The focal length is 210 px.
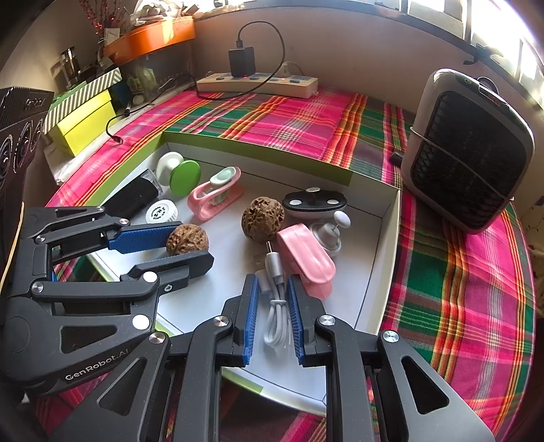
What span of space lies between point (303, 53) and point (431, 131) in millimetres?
374

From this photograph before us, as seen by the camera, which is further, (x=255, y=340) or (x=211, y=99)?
(x=211, y=99)

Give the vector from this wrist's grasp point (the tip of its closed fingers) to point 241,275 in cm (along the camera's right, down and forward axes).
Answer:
(-2.0, -0.5, 0.6)

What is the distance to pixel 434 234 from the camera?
0.145m

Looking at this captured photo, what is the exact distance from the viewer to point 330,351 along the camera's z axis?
0.066 metres

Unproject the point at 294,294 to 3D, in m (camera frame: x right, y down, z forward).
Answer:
(0.012, 0.033, 0.099)

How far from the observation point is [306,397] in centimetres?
8.8

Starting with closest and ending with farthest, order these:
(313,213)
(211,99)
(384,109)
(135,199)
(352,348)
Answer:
(352,348) < (313,213) < (135,199) < (384,109) < (211,99)

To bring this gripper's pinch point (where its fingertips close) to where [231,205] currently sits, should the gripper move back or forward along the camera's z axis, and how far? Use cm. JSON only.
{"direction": "forward", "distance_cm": 4.0}

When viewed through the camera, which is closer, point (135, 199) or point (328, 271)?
point (328, 271)

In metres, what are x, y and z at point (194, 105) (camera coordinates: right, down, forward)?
(-0.142, -0.230, 0.326)

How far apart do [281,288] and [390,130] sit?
28.6 cm

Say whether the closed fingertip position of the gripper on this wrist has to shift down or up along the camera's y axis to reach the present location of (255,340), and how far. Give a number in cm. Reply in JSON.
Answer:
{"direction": "down", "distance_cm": 3.0}

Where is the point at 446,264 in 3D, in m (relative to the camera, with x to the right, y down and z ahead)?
(0.147, 0.031, 0.127)

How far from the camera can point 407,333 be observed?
105mm

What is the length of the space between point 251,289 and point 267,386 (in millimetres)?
58

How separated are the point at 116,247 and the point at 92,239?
0.019 meters

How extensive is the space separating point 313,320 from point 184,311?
87mm

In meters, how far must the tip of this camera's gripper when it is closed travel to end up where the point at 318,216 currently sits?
0.053

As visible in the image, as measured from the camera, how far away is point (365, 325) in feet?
0.322

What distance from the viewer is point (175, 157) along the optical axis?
0.172 meters

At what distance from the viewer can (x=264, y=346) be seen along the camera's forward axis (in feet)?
0.356

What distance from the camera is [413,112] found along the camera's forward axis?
0.312 m

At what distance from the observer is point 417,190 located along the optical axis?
0.513ft

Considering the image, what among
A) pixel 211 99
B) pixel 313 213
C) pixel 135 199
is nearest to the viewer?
pixel 313 213

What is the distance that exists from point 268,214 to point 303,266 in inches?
1.52

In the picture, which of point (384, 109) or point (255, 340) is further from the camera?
point (384, 109)
